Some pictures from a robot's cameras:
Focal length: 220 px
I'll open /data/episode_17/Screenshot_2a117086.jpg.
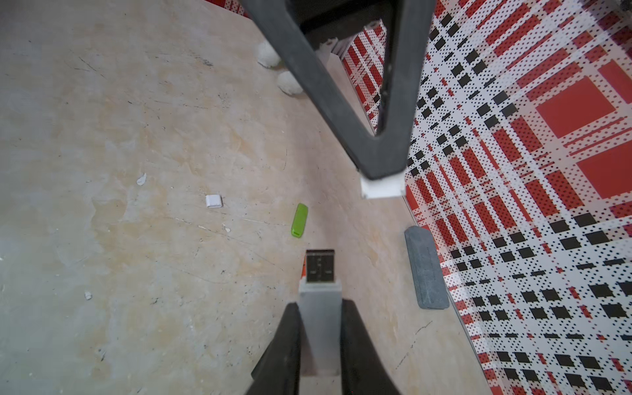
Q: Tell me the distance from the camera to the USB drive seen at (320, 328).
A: 0.092 metres
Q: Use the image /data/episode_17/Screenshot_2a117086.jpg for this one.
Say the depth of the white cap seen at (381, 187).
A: 0.090 metres
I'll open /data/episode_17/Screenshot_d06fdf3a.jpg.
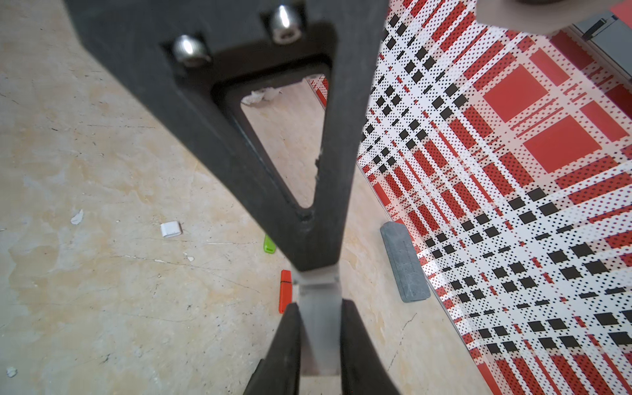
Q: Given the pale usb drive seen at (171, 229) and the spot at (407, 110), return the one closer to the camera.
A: The pale usb drive seen at (171, 229)
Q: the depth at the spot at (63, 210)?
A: 0.236 metres
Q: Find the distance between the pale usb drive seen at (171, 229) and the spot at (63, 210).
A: 0.101 metres
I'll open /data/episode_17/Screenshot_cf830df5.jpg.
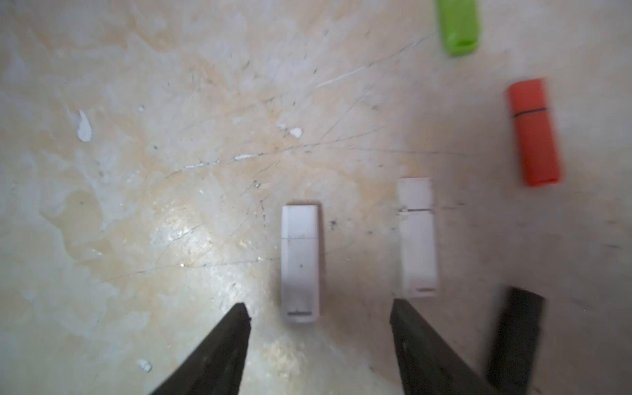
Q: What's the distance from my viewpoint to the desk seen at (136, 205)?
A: 0.123 metres
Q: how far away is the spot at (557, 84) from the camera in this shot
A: 0.133 metres
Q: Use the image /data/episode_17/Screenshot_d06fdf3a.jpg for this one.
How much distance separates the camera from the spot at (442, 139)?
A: 0.520 metres
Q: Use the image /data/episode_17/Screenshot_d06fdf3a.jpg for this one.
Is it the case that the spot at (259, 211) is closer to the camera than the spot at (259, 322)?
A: Yes
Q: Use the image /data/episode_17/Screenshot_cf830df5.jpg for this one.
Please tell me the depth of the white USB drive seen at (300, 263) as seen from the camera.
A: 0.121 metres
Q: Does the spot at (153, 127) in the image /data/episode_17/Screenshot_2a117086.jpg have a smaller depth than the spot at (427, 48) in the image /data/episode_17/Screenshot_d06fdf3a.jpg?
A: Yes
